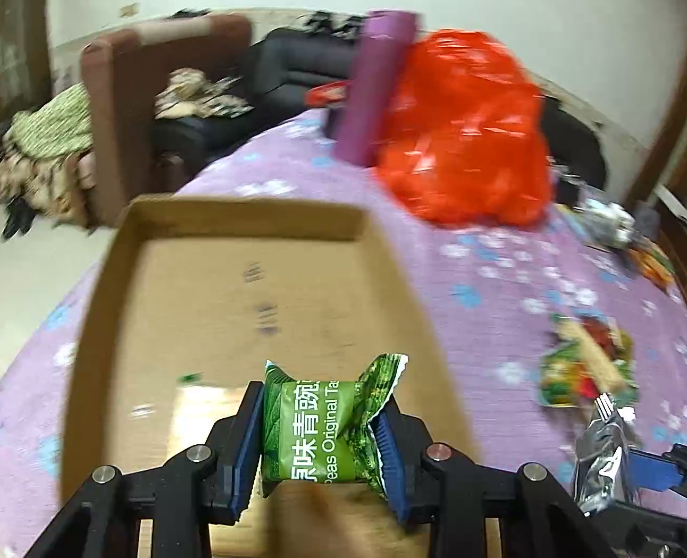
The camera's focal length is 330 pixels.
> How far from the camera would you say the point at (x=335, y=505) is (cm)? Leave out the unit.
13.4
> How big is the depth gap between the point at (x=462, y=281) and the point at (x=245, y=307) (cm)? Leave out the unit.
8.1
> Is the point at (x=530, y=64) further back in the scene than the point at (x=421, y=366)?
Yes
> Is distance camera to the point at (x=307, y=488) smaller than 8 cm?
No
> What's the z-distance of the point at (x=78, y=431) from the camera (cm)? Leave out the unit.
11.0
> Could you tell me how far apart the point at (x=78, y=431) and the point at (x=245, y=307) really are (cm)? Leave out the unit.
13.7
